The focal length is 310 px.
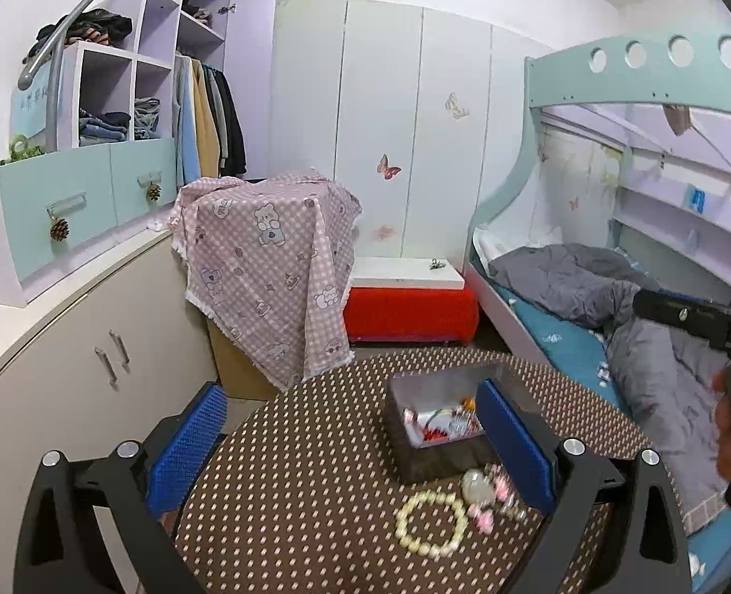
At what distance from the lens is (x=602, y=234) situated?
1.709 meters

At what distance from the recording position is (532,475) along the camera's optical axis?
0.066m

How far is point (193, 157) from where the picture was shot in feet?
3.061

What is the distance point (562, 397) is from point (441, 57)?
1645mm

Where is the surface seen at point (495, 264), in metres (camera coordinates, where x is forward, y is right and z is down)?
(1.439, 0.635, -0.155)

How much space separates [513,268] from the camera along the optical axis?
4.512 ft

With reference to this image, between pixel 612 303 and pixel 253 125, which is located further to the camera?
pixel 253 125

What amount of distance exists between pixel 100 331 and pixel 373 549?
675 millimetres

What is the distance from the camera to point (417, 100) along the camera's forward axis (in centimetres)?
137.0

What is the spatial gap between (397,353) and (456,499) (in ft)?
0.796

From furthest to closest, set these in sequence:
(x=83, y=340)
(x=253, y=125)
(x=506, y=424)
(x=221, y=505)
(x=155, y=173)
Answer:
(x=253, y=125) > (x=155, y=173) > (x=83, y=340) > (x=221, y=505) > (x=506, y=424)

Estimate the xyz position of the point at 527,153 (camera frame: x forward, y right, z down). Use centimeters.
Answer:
(148.3, 92.1, -80.0)

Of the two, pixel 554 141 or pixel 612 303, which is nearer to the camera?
pixel 612 303

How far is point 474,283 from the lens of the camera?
163.5 centimetres

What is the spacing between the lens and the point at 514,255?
4.791ft

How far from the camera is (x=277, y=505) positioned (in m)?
0.235

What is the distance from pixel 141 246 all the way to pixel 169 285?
177mm

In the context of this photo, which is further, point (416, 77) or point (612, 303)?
point (416, 77)

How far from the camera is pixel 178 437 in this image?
72mm

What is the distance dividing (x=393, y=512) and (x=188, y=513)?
0.623ft

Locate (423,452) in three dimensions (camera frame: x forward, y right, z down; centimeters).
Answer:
(23.7, 5.0, 12.9)

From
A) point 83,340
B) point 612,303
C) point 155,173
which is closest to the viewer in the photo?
point 83,340

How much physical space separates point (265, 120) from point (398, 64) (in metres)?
0.734
